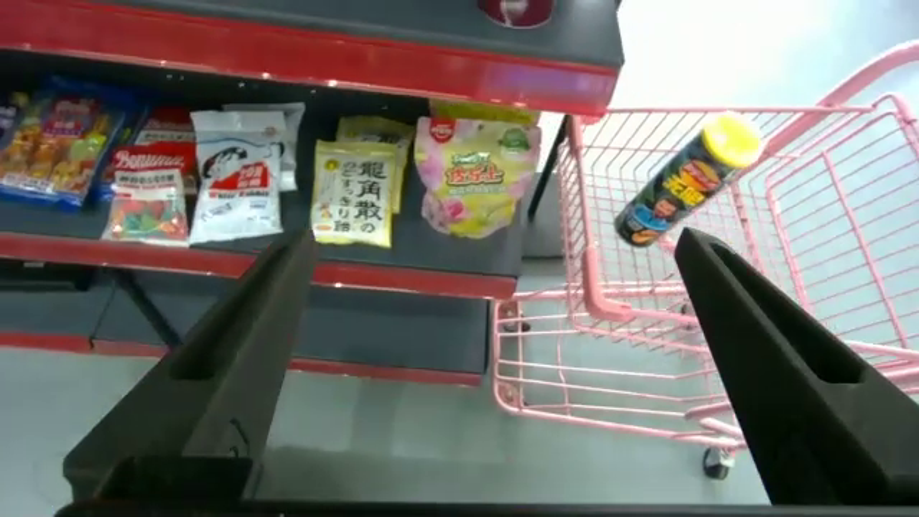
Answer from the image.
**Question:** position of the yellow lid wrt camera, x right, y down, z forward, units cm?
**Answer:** (30.2, -12.9, 51.3)

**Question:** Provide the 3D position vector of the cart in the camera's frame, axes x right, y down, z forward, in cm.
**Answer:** (37.9, 26.2, 124.4)

